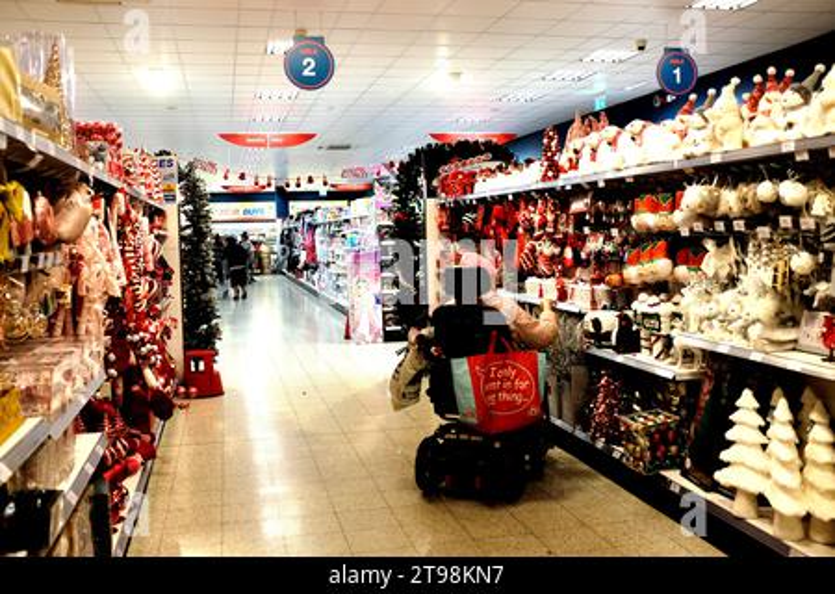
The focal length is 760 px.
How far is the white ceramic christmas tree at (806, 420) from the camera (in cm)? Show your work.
Edges: (816, 395), (800, 443)
True size ≈ 23.0 cm
Size in the image = √((816 - 800)² + (443 - 395)²) = 51 px
Distance from the camera = focal length · true size / size in the image = 760 · 23.0 / 51 = 342.7 cm
